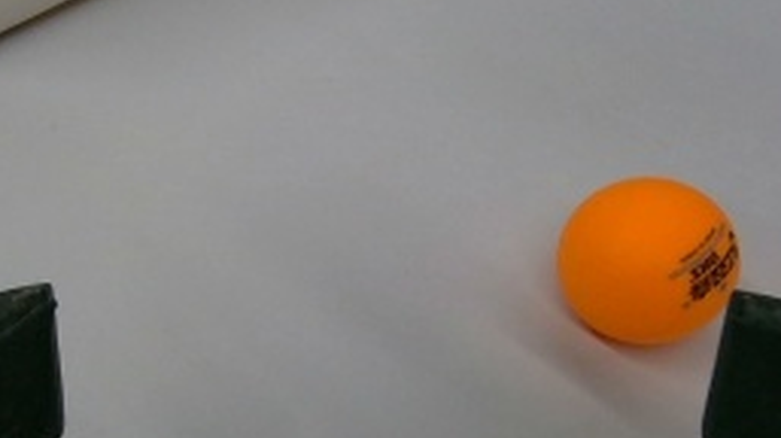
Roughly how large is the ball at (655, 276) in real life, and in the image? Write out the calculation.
True span: about 3.8 cm
Edge pixels: (611, 187), (686, 337)
Span in pixels = sqrt((686 - 611)^2 + (337 - 187)^2) = 168 px
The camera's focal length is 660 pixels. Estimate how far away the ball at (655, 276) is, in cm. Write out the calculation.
Depth = focal length * true span / span in pixels = 660 * 3.8 / 168 = 14.9 cm
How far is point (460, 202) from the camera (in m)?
0.201
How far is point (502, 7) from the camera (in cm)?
26.9
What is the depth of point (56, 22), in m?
0.295
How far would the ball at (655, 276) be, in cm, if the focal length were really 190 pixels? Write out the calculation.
Depth = focal length * true span / span in pixels = 190 * 3.8 / 168 = 4.3 cm
